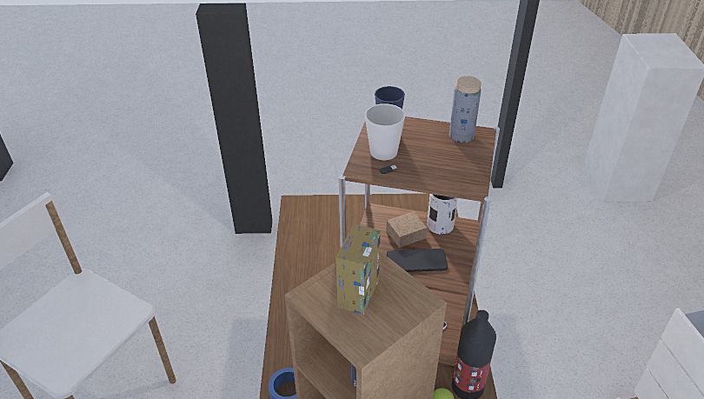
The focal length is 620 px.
Of the phone at x=419, y=259 and the cup at x=384, y=135, which sits deeper in the scene?

phone

depth from camera for the spot at pixel x=423, y=196
Give it in meters. Leave out the unit.

2.30

Depth to the jar at x=465, y=109, please. Give it in meters. Leave out the unit.

1.41

Guess how far the spot at pixel x=238, y=129 is from the lens. Give it in meters. Leave out the unit.

2.81

What is the distance between the camera and the spot at pixel x=443, y=363? Give it in meters. Leave out the unit.

1.74

